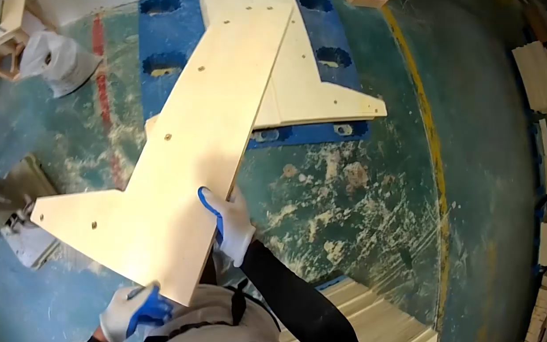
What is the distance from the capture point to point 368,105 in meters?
1.216

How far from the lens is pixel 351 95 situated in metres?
1.199

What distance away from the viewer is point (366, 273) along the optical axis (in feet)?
4.989

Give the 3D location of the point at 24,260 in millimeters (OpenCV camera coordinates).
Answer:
(-1339, 451, 943)

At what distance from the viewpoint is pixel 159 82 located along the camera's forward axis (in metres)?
1.167

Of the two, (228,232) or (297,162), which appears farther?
(297,162)

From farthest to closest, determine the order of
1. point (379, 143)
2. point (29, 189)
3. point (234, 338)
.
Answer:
point (379, 143) → point (29, 189) → point (234, 338)

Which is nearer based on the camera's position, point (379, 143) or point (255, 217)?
point (255, 217)

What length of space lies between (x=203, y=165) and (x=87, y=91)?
45.72 inches

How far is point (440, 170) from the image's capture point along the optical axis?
5.749 ft

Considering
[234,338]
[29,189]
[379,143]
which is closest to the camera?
[234,338]

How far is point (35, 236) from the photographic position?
92.0 cm

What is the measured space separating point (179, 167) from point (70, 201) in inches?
11.72

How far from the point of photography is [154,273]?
16.71 inches

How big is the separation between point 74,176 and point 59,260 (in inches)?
18.65

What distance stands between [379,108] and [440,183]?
99.1cm

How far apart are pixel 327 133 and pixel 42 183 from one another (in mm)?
1497

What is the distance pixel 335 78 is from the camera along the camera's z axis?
1.420 m

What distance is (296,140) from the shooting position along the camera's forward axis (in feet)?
4.307

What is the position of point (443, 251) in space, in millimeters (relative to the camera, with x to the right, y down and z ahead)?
(1339, 533, 1706)

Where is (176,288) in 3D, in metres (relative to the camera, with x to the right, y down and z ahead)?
(-0.162, 0.201, 0.409)

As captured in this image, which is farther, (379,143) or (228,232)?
(379,143)

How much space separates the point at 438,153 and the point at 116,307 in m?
2.108
